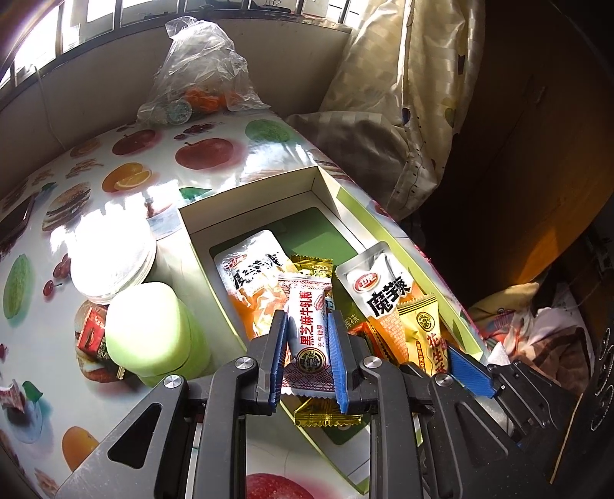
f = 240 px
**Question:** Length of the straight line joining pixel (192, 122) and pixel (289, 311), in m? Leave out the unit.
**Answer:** 0.39

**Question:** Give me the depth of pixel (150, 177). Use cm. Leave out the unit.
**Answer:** 24

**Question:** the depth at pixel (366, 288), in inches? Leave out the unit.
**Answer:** 6

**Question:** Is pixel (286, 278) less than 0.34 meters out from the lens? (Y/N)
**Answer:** Y

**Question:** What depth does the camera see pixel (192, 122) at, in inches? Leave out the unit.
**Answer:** 13

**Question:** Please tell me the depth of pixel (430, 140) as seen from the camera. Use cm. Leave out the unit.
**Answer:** 46

